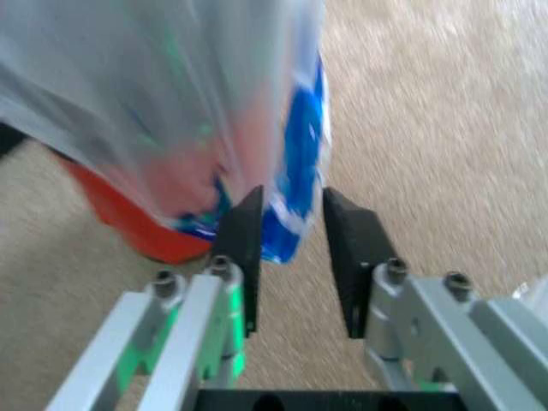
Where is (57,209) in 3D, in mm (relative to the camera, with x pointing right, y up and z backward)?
(-329, -3, -427)

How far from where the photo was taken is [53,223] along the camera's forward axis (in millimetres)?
419

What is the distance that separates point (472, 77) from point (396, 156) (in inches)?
7.22

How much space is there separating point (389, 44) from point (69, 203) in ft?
1.872

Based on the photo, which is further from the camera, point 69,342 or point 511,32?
point 511,32

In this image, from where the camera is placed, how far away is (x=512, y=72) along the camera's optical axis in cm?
45.0

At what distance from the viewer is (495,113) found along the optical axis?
1.391ft

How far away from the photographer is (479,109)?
42.9 cm

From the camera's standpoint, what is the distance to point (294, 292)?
0.346 m

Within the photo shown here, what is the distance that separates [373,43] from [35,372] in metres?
0.624

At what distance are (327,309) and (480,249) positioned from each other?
20.4 cm

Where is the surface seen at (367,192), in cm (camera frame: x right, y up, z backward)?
(13.4, 1.5, -38.9)

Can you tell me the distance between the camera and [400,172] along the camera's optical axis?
1.308ft

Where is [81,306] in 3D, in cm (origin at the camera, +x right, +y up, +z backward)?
(-25.2, -10.0, -36.9)

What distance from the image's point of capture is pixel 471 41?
482 millimetres

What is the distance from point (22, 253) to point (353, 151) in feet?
1.628

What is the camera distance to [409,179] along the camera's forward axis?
1.291 ft

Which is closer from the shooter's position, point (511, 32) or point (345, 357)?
point (345, 357)

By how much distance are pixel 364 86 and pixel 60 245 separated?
50.5 cm

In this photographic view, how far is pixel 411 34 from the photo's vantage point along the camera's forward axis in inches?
19.80
